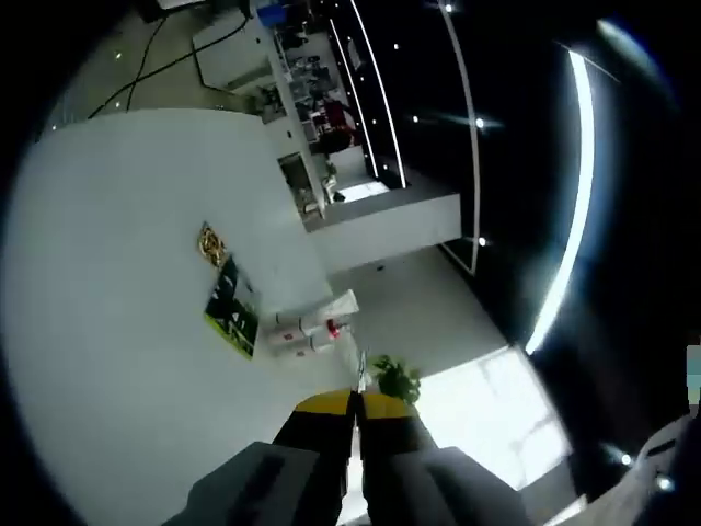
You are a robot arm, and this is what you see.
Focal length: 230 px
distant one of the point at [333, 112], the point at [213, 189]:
the point at [333, 112]
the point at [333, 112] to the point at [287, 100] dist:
245 centimeters
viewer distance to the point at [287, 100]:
180 centimeters
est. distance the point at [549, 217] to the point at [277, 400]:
262 centimeters
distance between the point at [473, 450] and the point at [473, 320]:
171 centimeters
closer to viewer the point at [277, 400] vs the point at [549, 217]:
the point at [277, 400]
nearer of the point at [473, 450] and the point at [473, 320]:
the point at [473, 450]
